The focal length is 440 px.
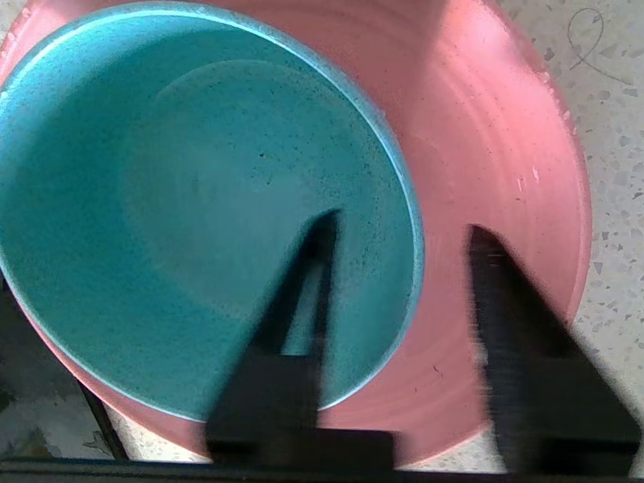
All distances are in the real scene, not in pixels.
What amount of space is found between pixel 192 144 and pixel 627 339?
0.180 m

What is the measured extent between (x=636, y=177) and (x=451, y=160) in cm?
6.3

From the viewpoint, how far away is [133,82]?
0.140m

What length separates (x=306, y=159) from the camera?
0.505ft

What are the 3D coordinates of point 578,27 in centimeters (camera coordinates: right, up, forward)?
(7.5, 6.3, 12.2)

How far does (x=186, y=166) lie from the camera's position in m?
0.162

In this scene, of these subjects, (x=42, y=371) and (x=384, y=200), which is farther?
(x=42, y=371)

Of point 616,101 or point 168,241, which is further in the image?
point 168,241

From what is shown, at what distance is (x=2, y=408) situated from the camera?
223 mm

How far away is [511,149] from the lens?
0.129m

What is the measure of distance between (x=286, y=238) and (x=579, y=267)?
102 millimetres

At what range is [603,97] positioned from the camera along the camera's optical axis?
0.420 ft

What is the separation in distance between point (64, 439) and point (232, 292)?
0.133m

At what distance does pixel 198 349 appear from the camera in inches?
6.76

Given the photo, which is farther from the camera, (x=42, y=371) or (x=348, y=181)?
(x=42, y=371)

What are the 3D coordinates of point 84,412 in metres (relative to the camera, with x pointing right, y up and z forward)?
(-0.114, -0.083, 0.218)

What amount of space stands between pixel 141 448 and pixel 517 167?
0.707ft

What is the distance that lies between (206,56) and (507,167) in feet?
0.326

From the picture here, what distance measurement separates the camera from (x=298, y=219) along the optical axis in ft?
0.536

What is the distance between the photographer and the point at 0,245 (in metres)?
0.143

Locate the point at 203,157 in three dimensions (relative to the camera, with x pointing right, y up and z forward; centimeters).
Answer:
(-4.2, 3.0, 16.0)
